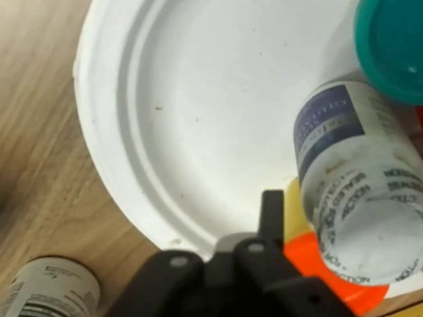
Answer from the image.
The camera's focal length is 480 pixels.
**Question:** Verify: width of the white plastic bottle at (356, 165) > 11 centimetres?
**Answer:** no

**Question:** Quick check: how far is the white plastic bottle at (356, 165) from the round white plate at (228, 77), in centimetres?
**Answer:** approx 8.3 centimetres

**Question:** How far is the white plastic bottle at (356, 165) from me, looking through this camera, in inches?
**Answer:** About 6.1 inches from the camera.

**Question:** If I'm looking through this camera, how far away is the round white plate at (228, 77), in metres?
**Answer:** It's about 0.211 metres away.

